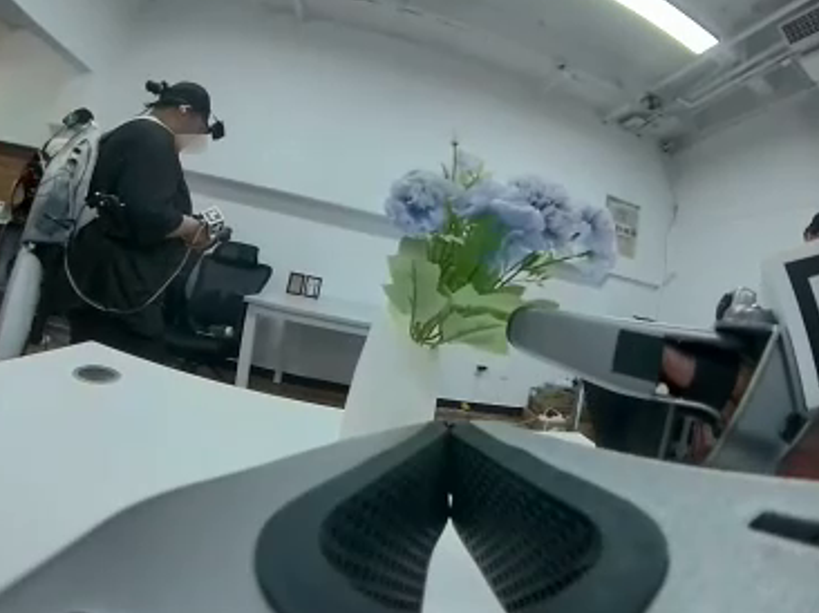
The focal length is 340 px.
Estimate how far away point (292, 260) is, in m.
2.521
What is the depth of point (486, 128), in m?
2.804
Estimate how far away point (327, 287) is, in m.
2.571
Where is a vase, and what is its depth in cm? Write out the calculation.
Pixel: (394, 381)
Endpoints: (353, 373), (436, 393)
Apparent span = sqrt((436 - 353)**2 + (393 - 373)**2) = 85 px
Actual span ~ 6.3 cm
Distance = focal length * actual span / apparent span = 340 * 6.3 / 85 = 25.2 cm
